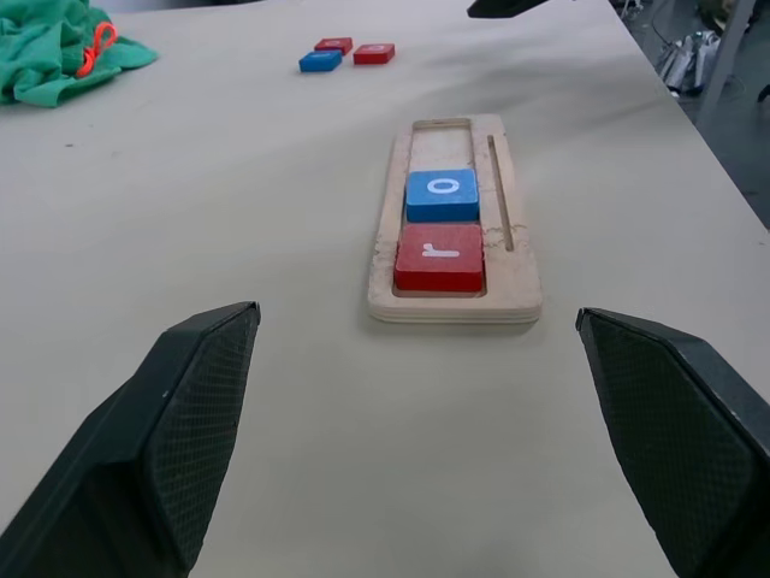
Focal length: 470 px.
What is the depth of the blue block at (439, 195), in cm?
19.9
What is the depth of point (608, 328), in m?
0.091
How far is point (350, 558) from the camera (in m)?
0.101
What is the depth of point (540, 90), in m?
0.311
